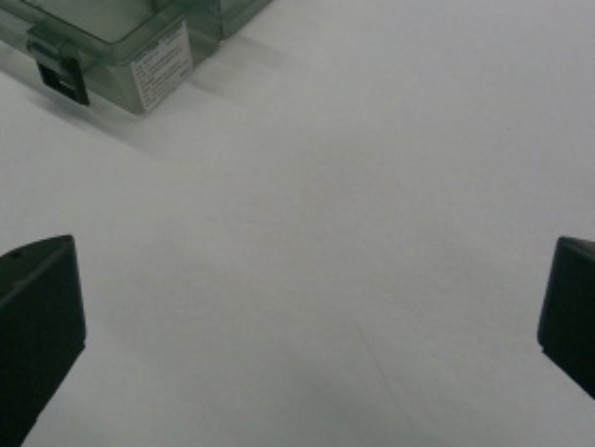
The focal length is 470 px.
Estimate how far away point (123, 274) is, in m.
0.18
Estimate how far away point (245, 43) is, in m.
0.24
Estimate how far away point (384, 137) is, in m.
0.21
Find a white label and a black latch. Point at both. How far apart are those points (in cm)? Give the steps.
White label: pixel (163, 65), depth ≈ 20.7 cm
Black latch: pixel (56, 54), depth ≈ 19.5 cm
Difference across the image ≈ 4.3 cm
Depth difference = 20.7 - 19.5 = 1.2 cm
Distance = √(difference across the image² + depth difference²) = √(4.3² + 1.2²) = 4.5 cm
